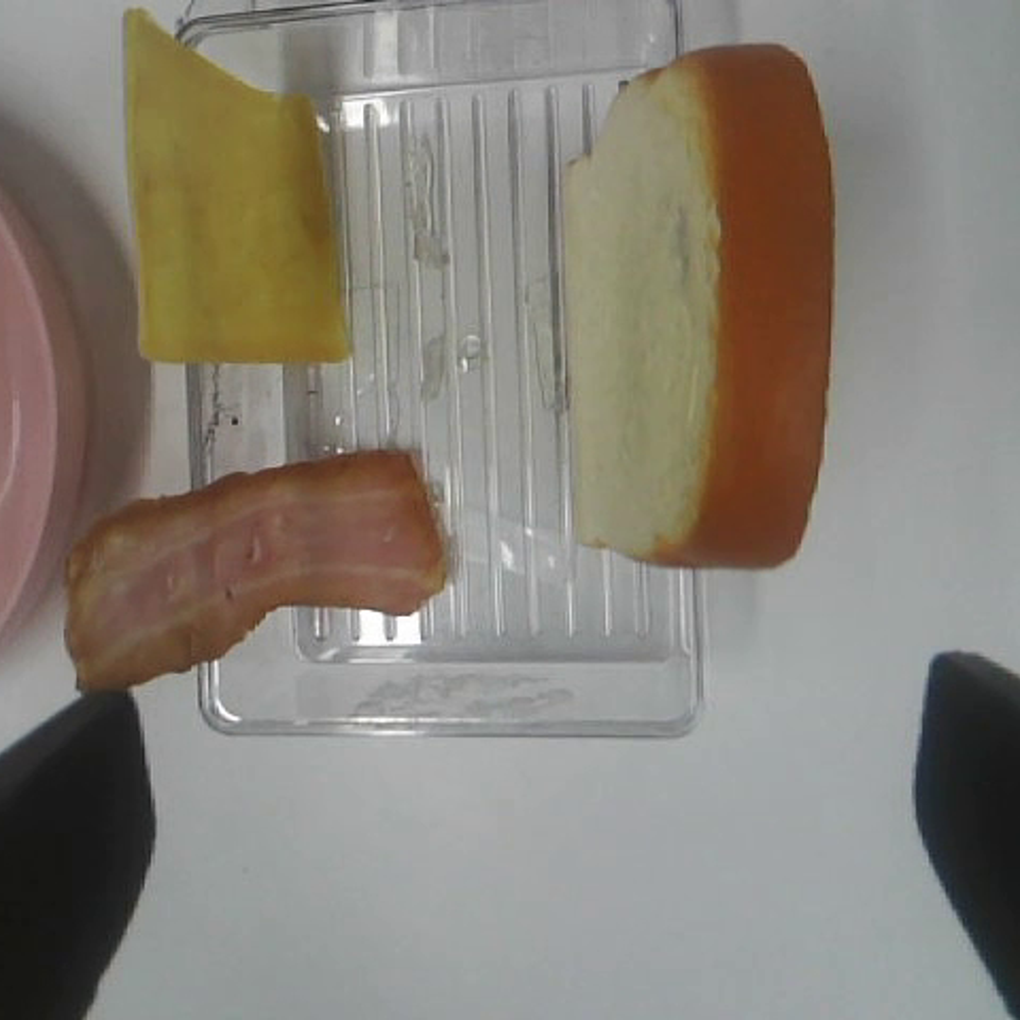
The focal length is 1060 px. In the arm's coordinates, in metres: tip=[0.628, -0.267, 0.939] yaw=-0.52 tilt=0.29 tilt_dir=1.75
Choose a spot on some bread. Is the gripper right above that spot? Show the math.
Bread: pixel (700, 211)
Going straight down, the gripper lands at: (605, 533)
Error right in the image ≈ 0.018 m
Error up in the image ≈ 0.067 m
Image right, in the arm's axes = (cos(yaw), sin(yaw)) = (cos(-0.52), sin(-0.52)) = (0.868, -0.497)
Image up, in the arm's axes = (-sin(yaw), cos(yaw)) = (0.497, 0.868)
Move = error right · image right + error up · image up = 0.018 · (0.868, -0.497) + 0.067 · (0.497, 0.868) = (0.049, 0.049) m
New position = tip + move = (0.628, -0.267) + (0.049, 0.049) = (0.677, -0.218) m
Length of the move = √(0.049² + 0.049²) = 0.069 m
Lined up (within 0.02 m)? 0.069 ≥ 0.02, so no
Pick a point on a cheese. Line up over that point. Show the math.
Cheese: pixel (239, 275)
Going straight down, the gripper lands at: (605, 533)
Error right in the image ≈ -0.104 m
Error up in the image ≈ 0.059 m
Image right, in the arm's axes = (cos(yaw), sin(yaw)) = (cos(-0.52), sin(-0.52)) = (0.868, -0.497)
Image up, in the arm's axes = (-sin(yaw), cos(yaw)) = (0.497, 0.868)
Move = error right · image right + error up · image up = -0.104 · (0.868, -0.497) + 0.059 · (0.497, 0.868) = (-0.061, 0.103) m
New position = tip + move = (0.628, -0.267) + (-0.061, 0.103) = (0.567, -0.164) m
Length of the move = √((-0.061)² + 0.103²) = 0.120 m
Lined up before moving (within 0.02 m)? 0.120 ≥ 0.02, so no
